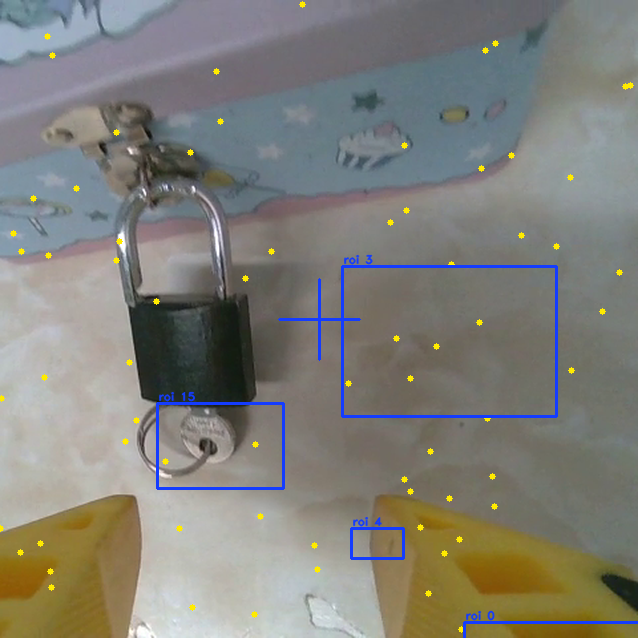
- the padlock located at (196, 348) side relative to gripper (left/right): left
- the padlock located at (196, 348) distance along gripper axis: 4 cm
